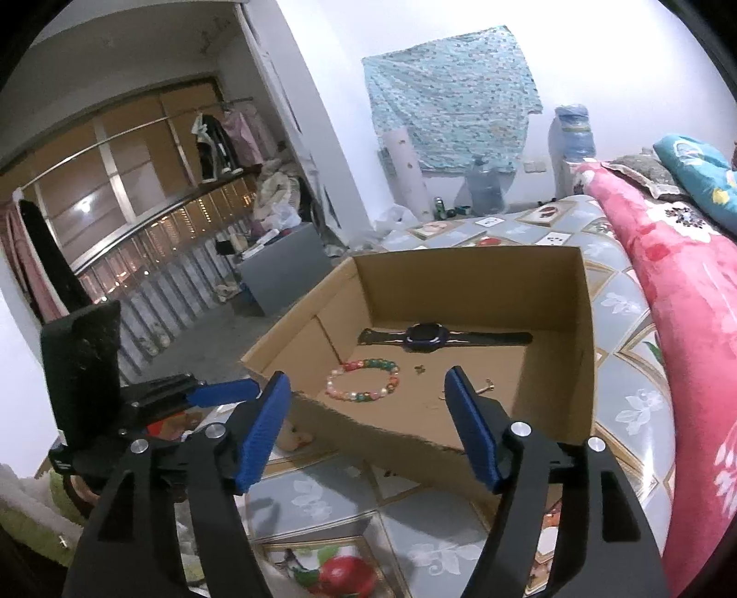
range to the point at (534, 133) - 1.51 metres
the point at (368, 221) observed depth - 2.03 metres
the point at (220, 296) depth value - 2.39 metres
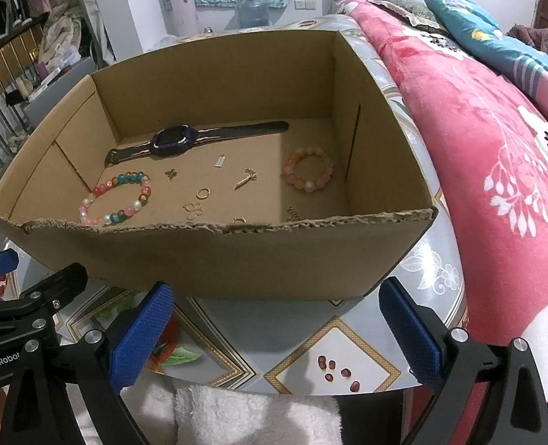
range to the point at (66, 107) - 0.19 metres
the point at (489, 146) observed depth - 0.21 metres
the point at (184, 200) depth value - 0.24 metres
